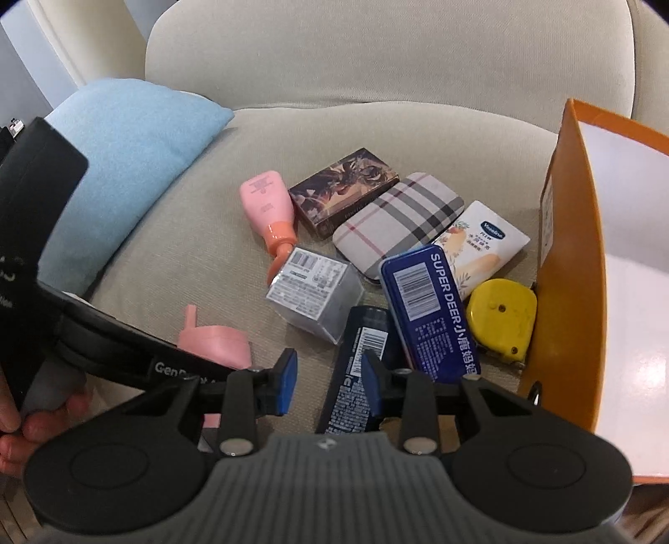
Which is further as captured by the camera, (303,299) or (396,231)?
(396,231)

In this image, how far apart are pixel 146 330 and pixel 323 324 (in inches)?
6.60

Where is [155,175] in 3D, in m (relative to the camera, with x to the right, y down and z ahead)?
(-0.216, -0.133, 0.327)

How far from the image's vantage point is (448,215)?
0.676ft

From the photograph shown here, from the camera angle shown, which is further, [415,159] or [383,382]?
[415,159]

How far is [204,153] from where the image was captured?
13.87 inches

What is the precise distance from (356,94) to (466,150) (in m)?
0.239

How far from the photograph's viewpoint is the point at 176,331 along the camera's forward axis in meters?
0.222

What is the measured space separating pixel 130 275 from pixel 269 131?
22.6 cm

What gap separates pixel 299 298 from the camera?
16.5 centimetres

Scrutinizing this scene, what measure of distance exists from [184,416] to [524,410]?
0.086 metres

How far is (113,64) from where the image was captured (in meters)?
0.784

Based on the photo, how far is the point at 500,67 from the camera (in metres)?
0.277

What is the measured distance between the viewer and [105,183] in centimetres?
29.5

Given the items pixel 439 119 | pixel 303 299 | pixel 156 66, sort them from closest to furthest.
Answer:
1. pixel 303 299
2. pixel 439 119
3. pixel 156 66

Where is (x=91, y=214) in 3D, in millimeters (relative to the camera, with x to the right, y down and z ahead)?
(-288, -83, 290)

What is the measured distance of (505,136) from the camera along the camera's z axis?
23.6 centimetres

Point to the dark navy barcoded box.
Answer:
[356, 368]
